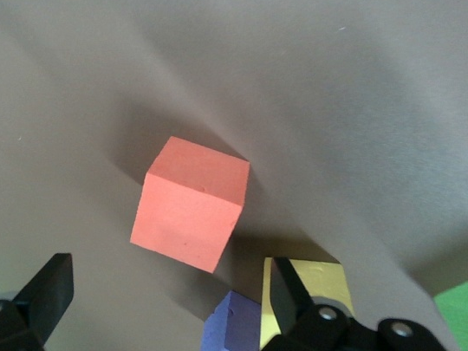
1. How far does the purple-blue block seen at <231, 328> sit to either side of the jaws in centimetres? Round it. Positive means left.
-4
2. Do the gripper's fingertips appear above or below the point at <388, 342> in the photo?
above
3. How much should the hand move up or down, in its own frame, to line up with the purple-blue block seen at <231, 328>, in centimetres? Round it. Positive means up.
-10
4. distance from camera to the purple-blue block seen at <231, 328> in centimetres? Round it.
28
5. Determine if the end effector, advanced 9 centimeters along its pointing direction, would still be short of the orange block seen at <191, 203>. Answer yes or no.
no
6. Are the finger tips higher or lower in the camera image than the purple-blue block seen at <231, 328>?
higher
